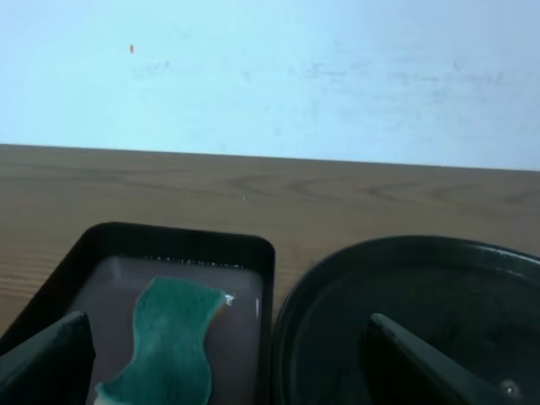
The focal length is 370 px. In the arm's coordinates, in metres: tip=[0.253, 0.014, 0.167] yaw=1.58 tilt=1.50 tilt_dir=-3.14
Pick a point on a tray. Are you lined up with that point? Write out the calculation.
Tray: pixel (428, 294)
Spot straight below the gripper: below the image
Error right in the image ≈ 0.197 m
Error up in the image ≈ 0.189 m
Image right, in the arm's axes = (cos(yaw), sin(yaw)) = (cos(1.58), sin(1.58)) = (-0.009, 1.000)
Image up, in the arm's axes = (-sin(yaw), cos(yaw)) = (-1.000, -0.009)
Move = error right · image right + error up · image up = 0.197 · (-0.009, 1.000) + 0.189 · (-1.000, -0.009) = (-0.191, 0.195) m
Target = tip + move = (0.253, 0.014) + (-0.191, 0.195) = (0.062, 0.209) m
Length of the move = √((-0.191)² + 0.195²) = 0.273 m
Lined up (within 0.02 m)? 0.273 ≥ 0.02, so no
